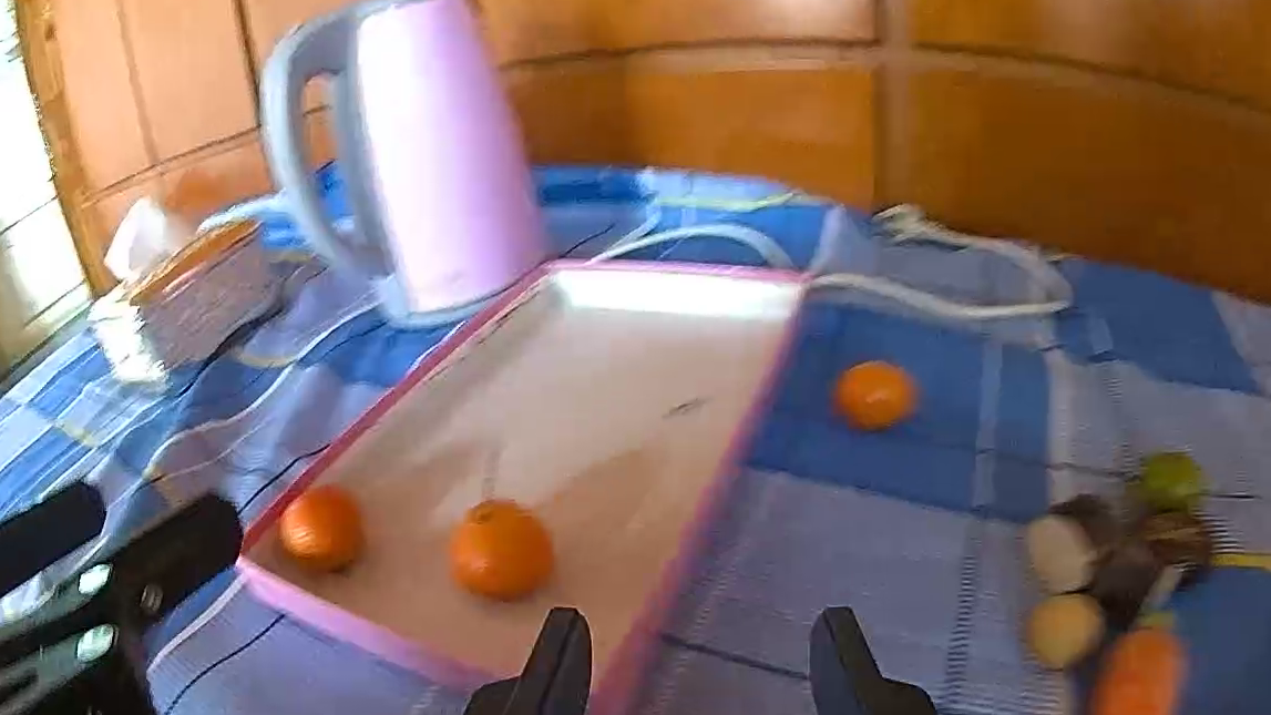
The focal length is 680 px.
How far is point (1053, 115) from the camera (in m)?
0.43
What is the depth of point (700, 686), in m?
0.22
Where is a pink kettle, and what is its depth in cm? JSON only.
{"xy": [433, 166], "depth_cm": 40.1}
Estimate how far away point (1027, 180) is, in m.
0.47
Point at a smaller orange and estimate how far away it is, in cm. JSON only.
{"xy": [877, 391], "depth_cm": 32.2}
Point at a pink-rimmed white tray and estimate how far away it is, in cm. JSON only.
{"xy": [605, 396], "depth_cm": 36.5}
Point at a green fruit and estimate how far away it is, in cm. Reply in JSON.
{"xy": [1171, 481], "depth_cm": 25.6}
